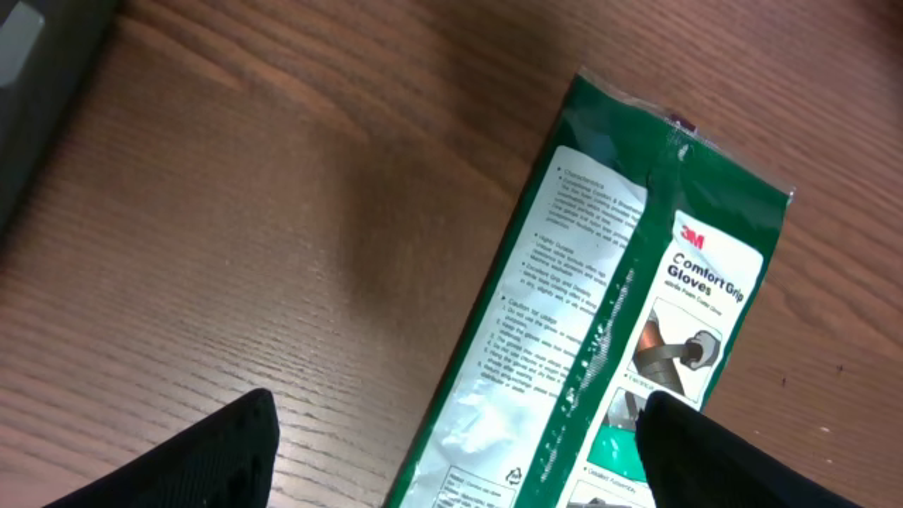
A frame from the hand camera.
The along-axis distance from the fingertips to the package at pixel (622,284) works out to 125 mm.
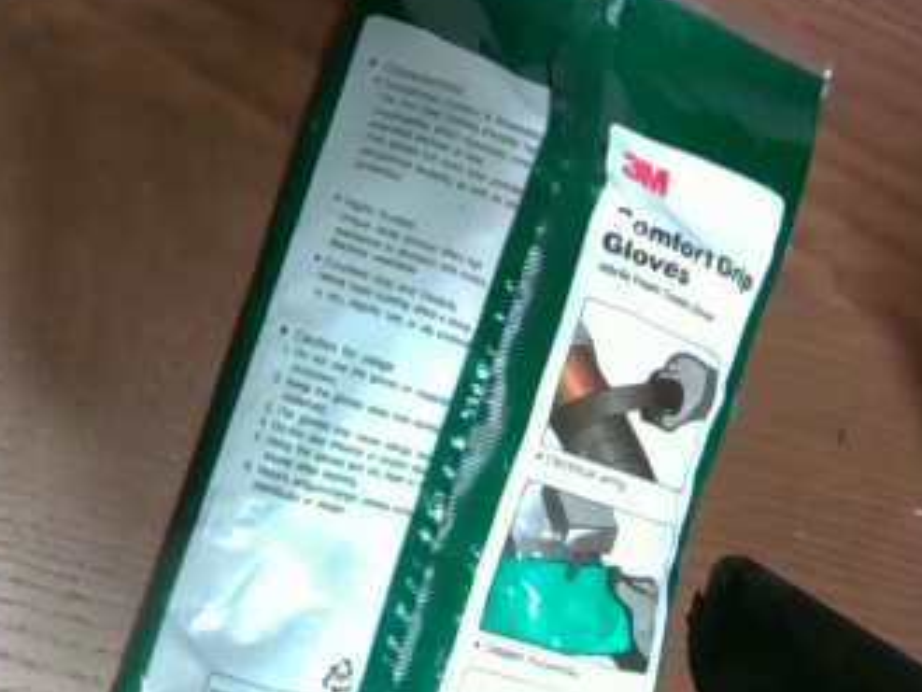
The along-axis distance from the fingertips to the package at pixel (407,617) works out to 89 mm.
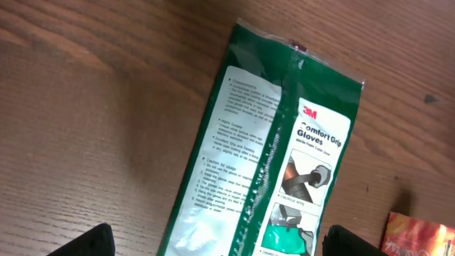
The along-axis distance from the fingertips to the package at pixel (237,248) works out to 86 mm.
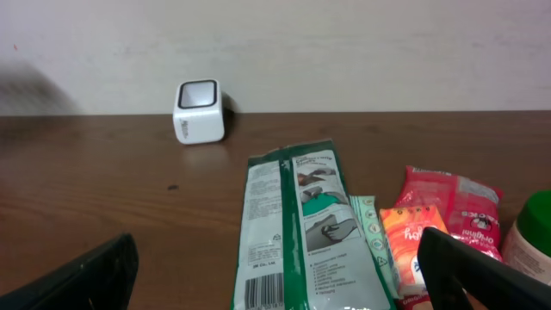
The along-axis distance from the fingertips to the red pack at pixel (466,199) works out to 176 mm.
